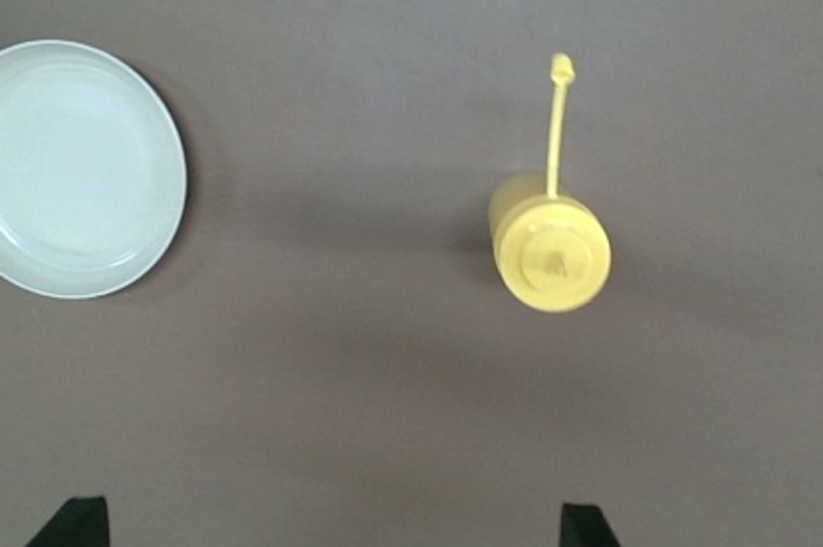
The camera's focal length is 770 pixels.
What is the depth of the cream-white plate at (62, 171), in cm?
60.0
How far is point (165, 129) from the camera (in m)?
0.58
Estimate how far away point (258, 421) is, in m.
0.64
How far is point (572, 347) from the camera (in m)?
0.60
